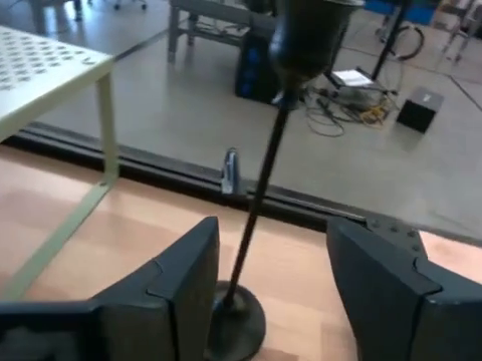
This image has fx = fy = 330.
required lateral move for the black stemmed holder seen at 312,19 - right
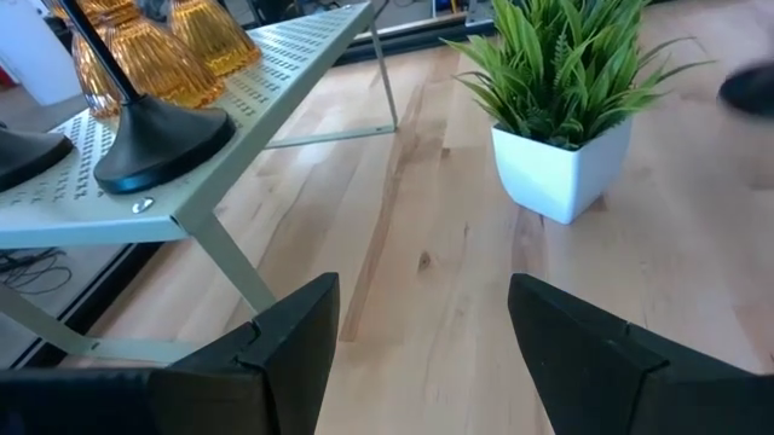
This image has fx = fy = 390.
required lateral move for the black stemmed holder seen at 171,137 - left
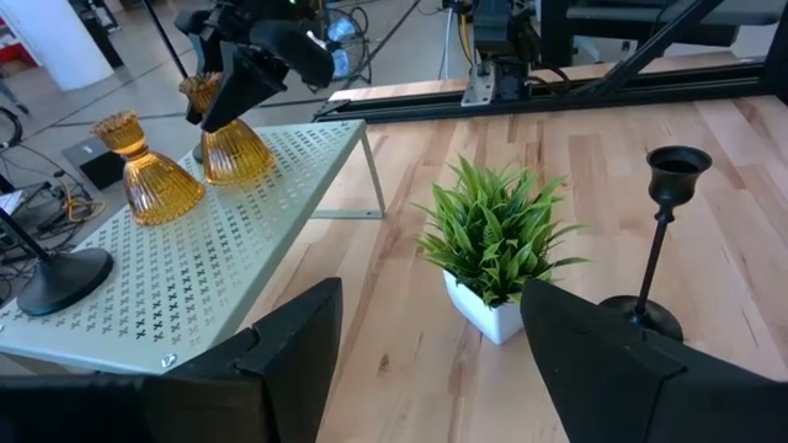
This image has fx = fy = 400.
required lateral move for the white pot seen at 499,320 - right
